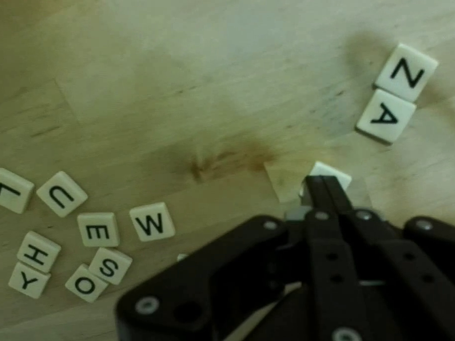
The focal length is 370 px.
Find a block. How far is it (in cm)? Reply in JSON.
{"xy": [10, 187], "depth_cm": 18.3}
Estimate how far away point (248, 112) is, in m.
0.16
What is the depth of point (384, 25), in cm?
14.7
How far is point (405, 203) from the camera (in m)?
0.17
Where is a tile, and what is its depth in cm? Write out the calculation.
Pixel: (61, 192)
Edge pixels: (48, 181), (75, 207)
Size in pixels = sqrt((75 - 48)^2 + (207 - 181)^2) = 37 px
True size: about 1.8 cm
Depth = focal length * true size / size in pixels = 370 * 1.8 / 37 = 18.0 cm
